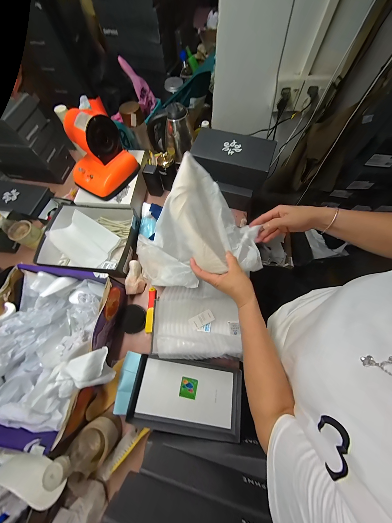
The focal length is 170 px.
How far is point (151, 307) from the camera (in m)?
0.58
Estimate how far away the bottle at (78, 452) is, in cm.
39.1
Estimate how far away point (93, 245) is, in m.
0.61
